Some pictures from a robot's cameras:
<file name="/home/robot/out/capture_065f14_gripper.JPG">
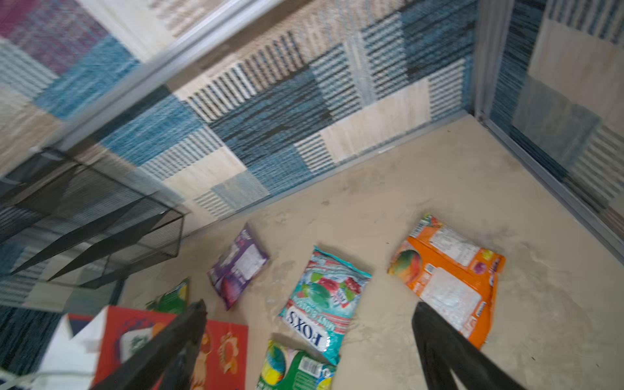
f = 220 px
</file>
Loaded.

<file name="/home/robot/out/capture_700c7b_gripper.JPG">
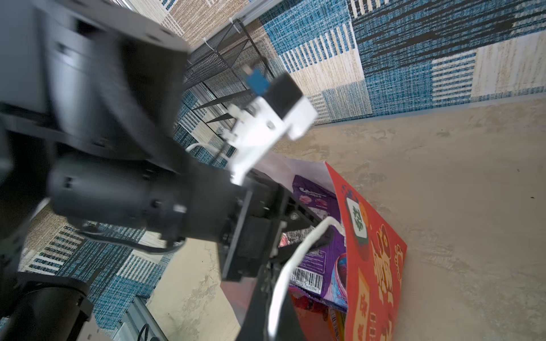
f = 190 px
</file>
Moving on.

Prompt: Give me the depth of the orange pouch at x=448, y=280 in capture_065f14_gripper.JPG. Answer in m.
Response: 0.327 m

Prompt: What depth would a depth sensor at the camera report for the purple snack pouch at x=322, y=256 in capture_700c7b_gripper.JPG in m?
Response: 0.224 m

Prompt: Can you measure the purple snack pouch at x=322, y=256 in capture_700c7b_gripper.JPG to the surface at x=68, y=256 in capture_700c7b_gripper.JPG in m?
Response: 0.756 m

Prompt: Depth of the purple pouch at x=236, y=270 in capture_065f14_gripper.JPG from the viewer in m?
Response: 0.519 m

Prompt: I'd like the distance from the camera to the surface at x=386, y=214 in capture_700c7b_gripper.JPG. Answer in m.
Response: 0.397 m

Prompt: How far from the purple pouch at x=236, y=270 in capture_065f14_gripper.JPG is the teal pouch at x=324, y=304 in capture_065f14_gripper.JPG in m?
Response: 0.237 m

